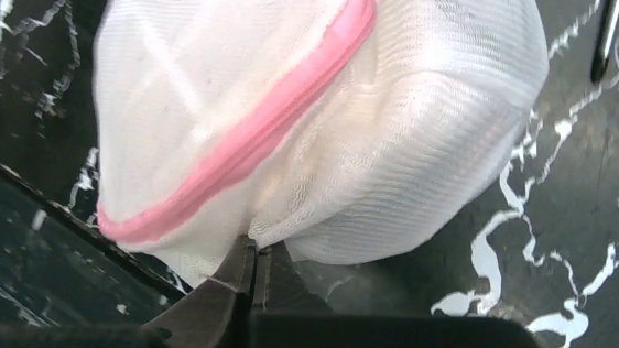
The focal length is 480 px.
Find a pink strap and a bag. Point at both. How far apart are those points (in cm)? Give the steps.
Pink strap: pixel (254, 136), depth: about 12.3 cm
Bag: pixel (323, 63), depth: about 11.9 cm
Gap across the image: about 2.5 cm
Depth gap = 12.3 - 11.9 = 0.4 cm
Total distance = sqrt(gap across the image^2 + depth gap^2) = sqrt(2.5^2 + 0.4^2) = 2.5 cm
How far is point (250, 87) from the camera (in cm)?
12.5
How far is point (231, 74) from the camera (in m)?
0.128
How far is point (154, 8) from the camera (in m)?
0.145
